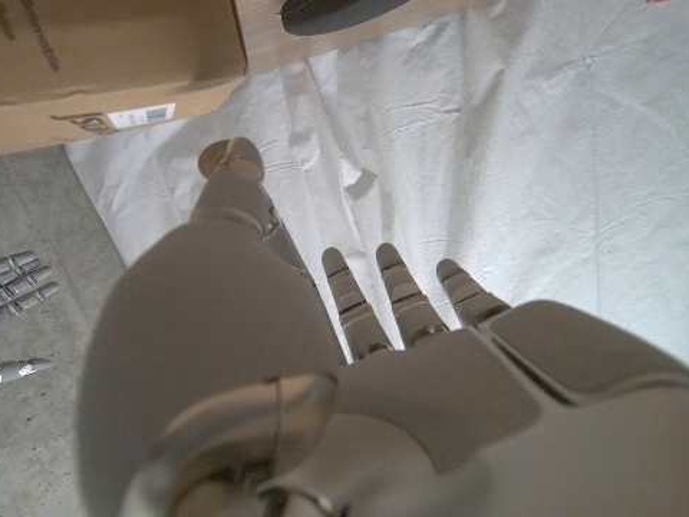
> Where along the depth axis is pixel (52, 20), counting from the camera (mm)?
94
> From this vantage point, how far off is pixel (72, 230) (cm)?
84.0
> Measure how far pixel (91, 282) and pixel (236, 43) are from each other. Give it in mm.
1036
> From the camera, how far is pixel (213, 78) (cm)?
12.1
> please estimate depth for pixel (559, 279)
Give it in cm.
68.7
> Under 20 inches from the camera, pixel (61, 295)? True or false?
false
